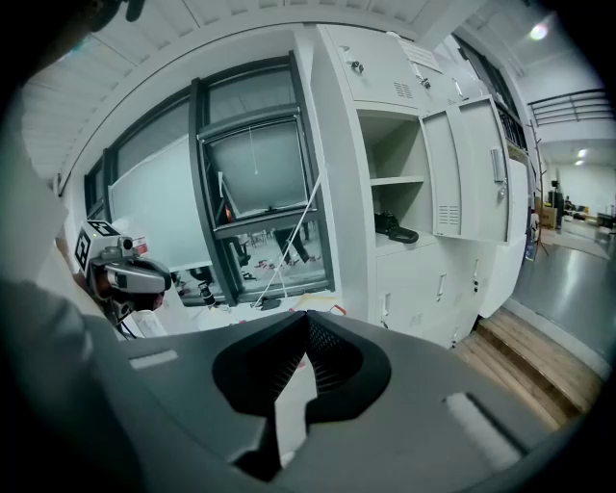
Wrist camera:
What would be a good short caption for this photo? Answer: Gripper's view of an open locker by a window
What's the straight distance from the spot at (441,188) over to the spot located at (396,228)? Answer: 8.4 inches
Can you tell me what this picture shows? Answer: A fisheye view from a gripper facing white lockers, one of them open, beside a dark-framed window in an indoor space.
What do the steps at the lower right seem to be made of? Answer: Wood
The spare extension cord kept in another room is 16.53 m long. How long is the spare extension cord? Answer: 16.53 m
